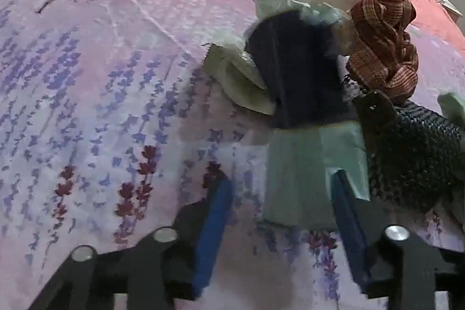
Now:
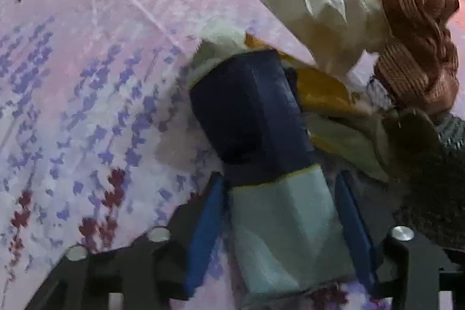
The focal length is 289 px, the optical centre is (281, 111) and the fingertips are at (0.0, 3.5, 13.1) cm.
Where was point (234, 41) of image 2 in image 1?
[238, 48]
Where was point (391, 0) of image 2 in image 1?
[358, 12]
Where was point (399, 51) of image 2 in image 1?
[364, 51]
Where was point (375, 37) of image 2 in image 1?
[347, 42]
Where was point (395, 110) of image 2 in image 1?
[363, 95]
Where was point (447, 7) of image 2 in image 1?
[405, 16]
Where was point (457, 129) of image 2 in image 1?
[417, 112]
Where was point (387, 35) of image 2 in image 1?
[355, 39]
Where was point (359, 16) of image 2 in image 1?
[333, 26]
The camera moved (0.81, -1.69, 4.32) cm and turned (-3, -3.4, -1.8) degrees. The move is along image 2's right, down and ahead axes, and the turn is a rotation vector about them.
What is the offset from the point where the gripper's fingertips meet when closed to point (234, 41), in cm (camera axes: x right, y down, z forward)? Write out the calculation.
Match in image 1: (238, 48)
Lens distortion: small
With the camera's turn undone = (238, 48) rotated by (3, 3.4, 1.8) degrees = (257, 31)
Parallax in x = 257 - 234 = 23 px
Pixels from centre = 257 - 281 = -24 px
Depth = (focal length · move right - pixels from centre · move ahead) / parallax = (289 · 0.81 - (-24) · 4.32) / 23 = (234.09 - (-103.68)) / 23 = 337.77 / 23 = 14.7 cm
Right of the camera = (x - centre x) · depth / focal length = (234 - 281) · 14.7 / 289 = -2.4 cm
Down from the camera = (y - centre y) · depth / focal length = (41 - 111) · 14.7 / 289 = -3.6 cm
Offset = (right, down, depth) - fingertips = (-2.4, -3.6, 14.7) - (0.0, 3.5, 13.1) = (-2.4, -7.1, 1.6) cm
Between the fingers? no
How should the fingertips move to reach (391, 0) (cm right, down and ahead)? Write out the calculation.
Match in image 1: (358, 12)
Lens distortion: too large to triangulate
Depth ≈ 13.6 cm
Right of the camera ≈ 5.8 cm
Down from the camera ≈ -5.8 cm
Offset = (right, down, depth) - fingertips = (5.8, -5.8, 13.6) - (0.0, 3.5, 13.1) = (5.8, -9.3, 0.5) cm
Between the fingers? no
